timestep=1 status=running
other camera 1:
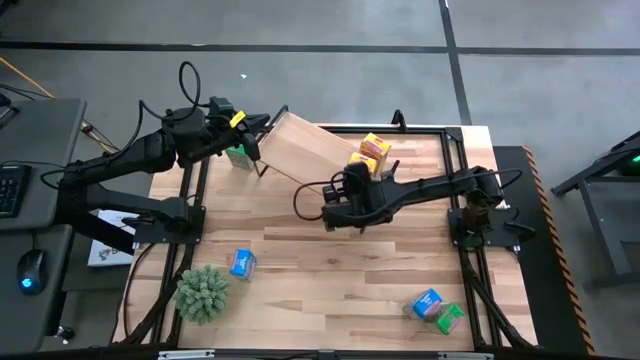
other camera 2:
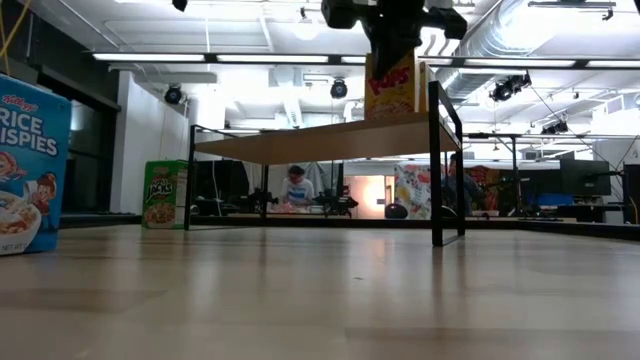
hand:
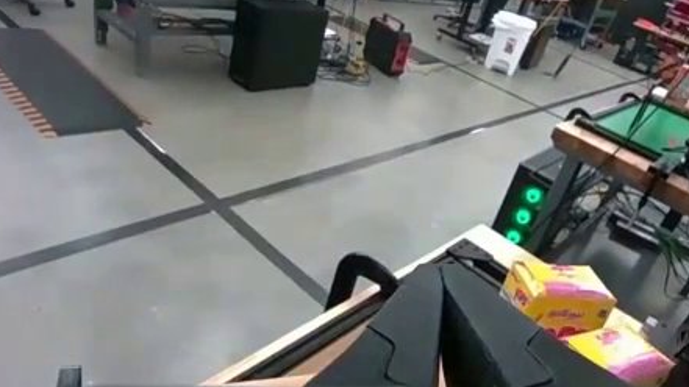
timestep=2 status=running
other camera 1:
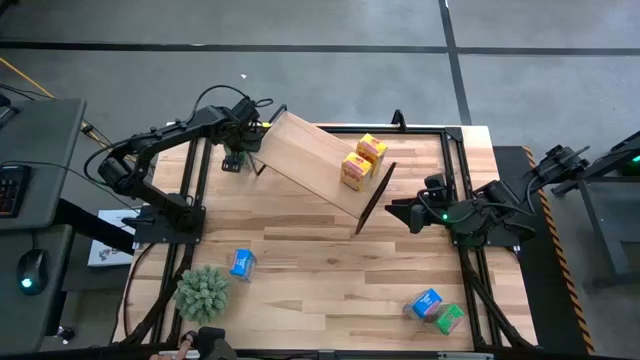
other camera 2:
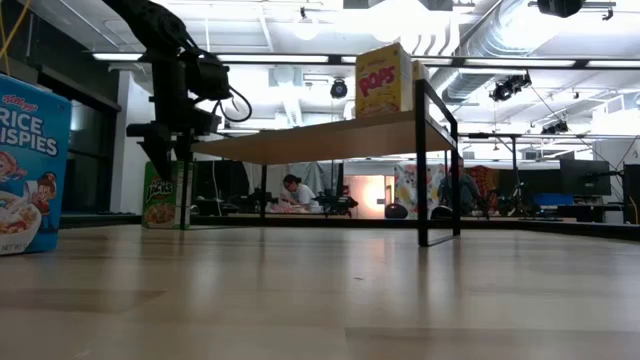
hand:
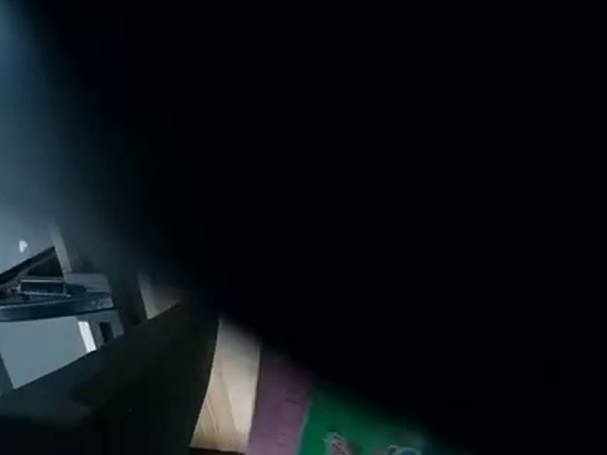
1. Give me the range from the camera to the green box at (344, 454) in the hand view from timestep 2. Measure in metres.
Approx. 0.08 m
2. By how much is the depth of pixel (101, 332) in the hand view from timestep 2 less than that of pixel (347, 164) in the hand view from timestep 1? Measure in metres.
2.70 m
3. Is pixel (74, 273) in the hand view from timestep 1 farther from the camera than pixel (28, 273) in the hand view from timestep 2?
Yes
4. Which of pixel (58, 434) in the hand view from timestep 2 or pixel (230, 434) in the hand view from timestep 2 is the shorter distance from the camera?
Pixel (58, 434) in the hand view from timestep 2
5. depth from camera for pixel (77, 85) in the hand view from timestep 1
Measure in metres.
Approx. 3.04 m
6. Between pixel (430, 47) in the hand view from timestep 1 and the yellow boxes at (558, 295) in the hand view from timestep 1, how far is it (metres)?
Approx. 5.38 m
